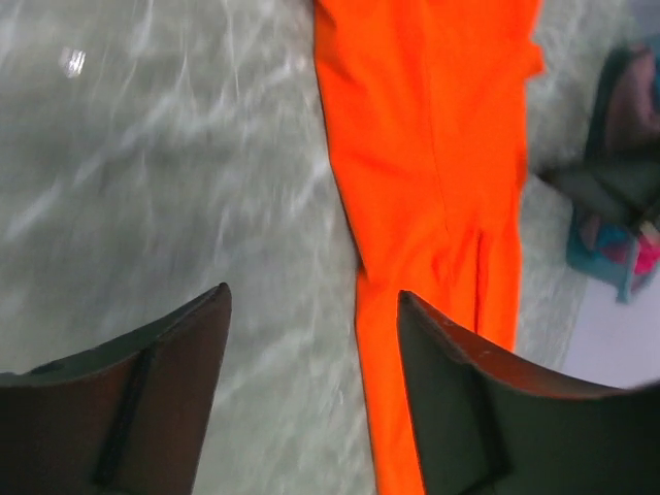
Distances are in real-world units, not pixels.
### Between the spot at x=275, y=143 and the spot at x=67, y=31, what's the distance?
9.6 cm

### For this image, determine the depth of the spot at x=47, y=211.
14.9 cm

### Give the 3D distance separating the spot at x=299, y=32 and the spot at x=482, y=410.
19.6 cm

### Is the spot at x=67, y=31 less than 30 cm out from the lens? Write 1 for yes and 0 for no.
1

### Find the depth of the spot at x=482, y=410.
6.7 cm

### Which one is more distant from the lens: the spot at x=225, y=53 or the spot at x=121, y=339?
the spot at x=225, y=53

